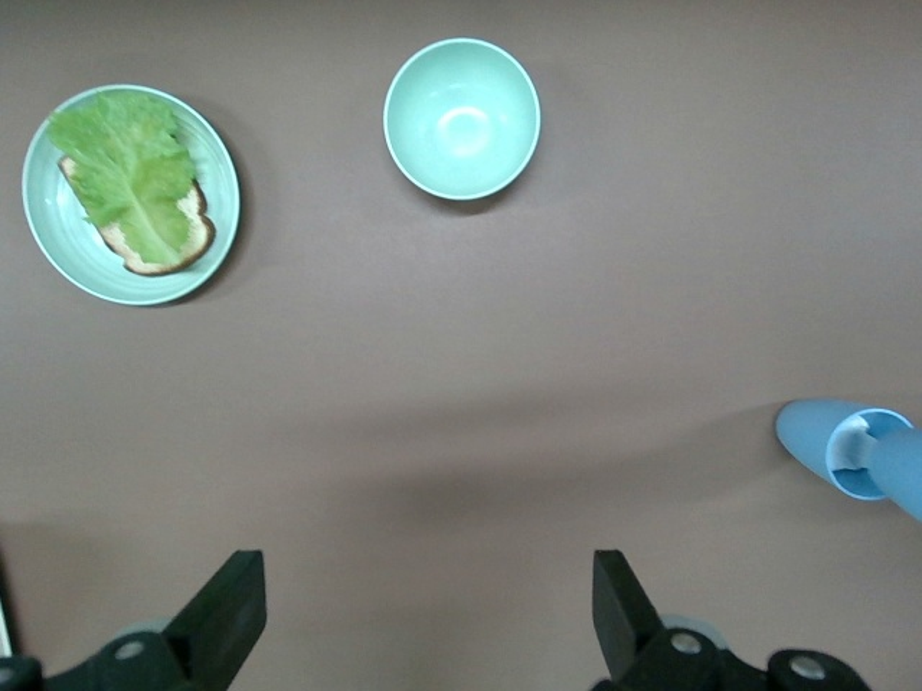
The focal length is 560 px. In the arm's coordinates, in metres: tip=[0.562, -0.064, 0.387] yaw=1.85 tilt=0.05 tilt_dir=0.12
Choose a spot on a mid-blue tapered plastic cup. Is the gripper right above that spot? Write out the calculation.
Mid-blue tapered plastic cup: pixel (830, 435)
Where the gripper would land: (458, 359)
Offset right in the image ≈ 0.315 m
Offset up in the image ≈ -0.055 m
Image right, in the arm's axes = (cos(yaw), sin(yaw)) = (cos(1.85), sin(1.85)) = (-0.276, 0.961)
Image up, in the arm's axes = (-sin(yaw), cos(yaw)) = (-0.961, -0.276)
Move = offset right · image right + offset up · image up = 0.315 · (-0.276, 0.961) + (-0.055) · (-0.961, -0.276) = (-0.034, 0.318) m
Target = tip + move = (0.562, -0.064) + (-0.034, 0.318) = (0.528, 0.254) m
Length of the move = √((-0.034)² + 0.318²) = 0.320 m
Lined up (within 0.02 m)? 0.320 ≥ 0.02, so no
